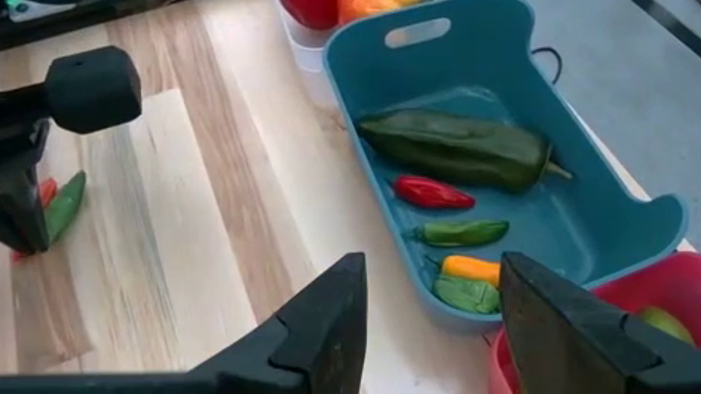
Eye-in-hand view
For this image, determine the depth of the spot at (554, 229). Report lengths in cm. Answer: I'd say 30.5 cm.
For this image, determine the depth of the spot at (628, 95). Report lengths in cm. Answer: I'd say 141.1 cm.
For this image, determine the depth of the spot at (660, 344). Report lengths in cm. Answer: I'd say 6.2 cm.
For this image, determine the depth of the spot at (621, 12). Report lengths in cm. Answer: I'd say 161.1 cm.
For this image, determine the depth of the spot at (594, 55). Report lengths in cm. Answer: I'd say 150.7 cm.
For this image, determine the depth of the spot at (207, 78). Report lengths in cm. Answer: I'd say 39.9 cm.
